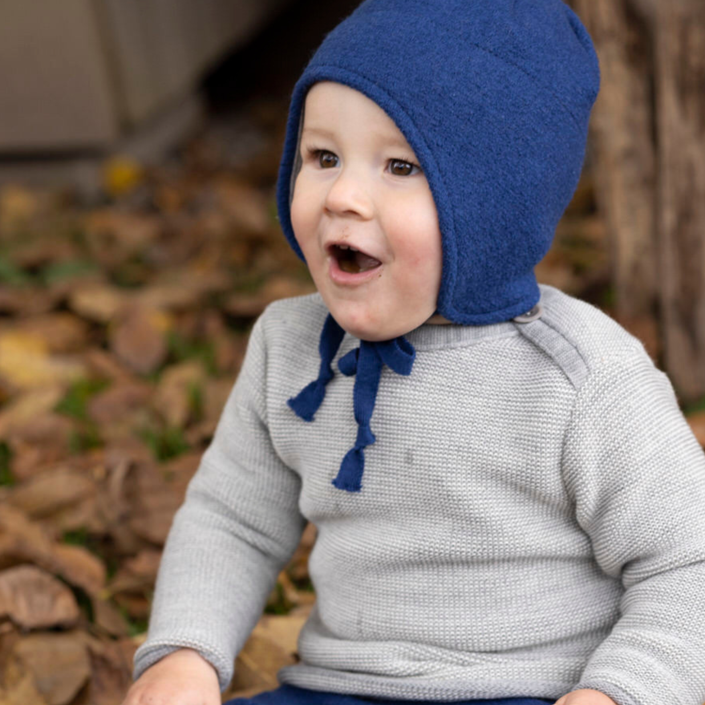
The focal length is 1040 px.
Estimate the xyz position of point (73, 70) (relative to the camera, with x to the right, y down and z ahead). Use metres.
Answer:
(-1.12, -1.13, 4.13)

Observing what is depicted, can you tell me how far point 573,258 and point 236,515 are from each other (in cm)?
188

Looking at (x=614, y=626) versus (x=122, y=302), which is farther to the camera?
(x=122, y=302)

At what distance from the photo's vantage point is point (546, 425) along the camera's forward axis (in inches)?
47.8

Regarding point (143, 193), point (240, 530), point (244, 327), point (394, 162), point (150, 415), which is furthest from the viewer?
point (143, 193)

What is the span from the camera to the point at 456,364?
128 cm

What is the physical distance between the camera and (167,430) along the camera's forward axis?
2450 mm

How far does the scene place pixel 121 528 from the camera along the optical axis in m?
2.02

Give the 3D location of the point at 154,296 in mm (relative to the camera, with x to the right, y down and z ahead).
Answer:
(-602, -171, 3155)

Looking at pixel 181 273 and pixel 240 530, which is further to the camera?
pixel 181 273

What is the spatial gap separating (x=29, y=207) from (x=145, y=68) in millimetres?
817

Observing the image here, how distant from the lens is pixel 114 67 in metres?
4.19

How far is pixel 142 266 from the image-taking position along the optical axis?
3605 mm

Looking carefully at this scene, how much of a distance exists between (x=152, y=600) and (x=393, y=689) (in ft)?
1.68

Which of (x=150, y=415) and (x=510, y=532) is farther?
(x=150, y=415)

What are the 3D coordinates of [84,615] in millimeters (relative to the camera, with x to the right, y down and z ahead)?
(-473, 465, 1840)

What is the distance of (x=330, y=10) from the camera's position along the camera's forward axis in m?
7.41

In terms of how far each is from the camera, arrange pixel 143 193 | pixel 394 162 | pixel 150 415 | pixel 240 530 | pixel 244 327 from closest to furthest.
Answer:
pixel 394 162
pixel 240 530
pixel 150 415
pixel 244 327
pixel 143 193

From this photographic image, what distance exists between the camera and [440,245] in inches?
46.9

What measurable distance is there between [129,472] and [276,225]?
1.78 m

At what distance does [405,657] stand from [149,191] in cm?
338

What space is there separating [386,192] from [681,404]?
1.42 meters

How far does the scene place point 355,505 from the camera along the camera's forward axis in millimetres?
1327
